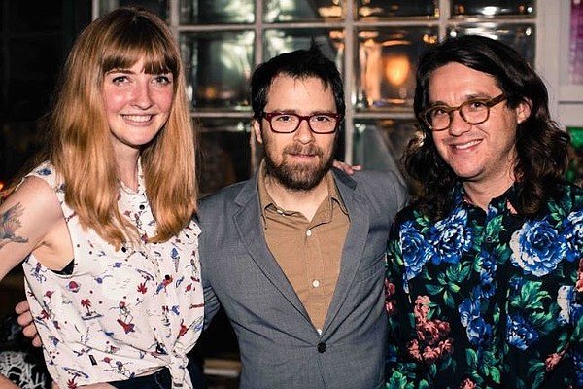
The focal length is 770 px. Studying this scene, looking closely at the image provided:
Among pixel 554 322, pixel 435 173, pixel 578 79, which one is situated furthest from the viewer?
pixel 578 79

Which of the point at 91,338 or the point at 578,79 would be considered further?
the point at 578,79

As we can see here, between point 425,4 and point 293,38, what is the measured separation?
650mm

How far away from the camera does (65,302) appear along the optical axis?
207cm

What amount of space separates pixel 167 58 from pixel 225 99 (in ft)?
5.49

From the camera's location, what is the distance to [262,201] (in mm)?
2547

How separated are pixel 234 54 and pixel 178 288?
1871 millimetres

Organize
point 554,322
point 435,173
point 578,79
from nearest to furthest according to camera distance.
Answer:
point 554,322 < point 435,173 < point 578,79

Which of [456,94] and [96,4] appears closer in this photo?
[456,94]

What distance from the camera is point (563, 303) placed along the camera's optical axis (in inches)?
81.6

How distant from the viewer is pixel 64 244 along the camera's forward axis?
6.73ft

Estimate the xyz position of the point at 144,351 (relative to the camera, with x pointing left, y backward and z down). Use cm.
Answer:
(41, -217, 44)

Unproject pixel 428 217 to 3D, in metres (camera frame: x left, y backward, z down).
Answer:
(-0.42, -2.37, 0.07)

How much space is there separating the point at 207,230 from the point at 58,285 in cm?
57

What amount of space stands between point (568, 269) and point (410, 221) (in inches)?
19.9

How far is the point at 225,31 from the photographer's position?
387cm

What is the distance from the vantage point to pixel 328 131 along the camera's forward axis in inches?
98.7

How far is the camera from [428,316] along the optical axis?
2.26 metres

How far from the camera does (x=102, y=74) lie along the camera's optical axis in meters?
2.12

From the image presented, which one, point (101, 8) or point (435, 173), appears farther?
point (101, 8)

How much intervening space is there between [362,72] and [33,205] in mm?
2092

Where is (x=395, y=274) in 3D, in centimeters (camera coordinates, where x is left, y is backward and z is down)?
(-32, -239, 25)

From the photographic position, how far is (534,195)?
7.08 ft
